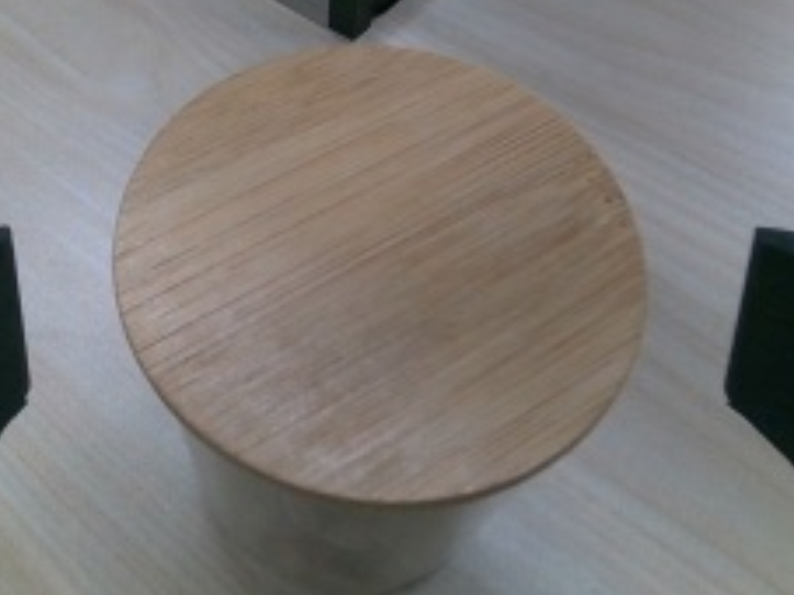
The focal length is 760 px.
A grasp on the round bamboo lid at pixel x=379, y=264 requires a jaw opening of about 0.065 metres.
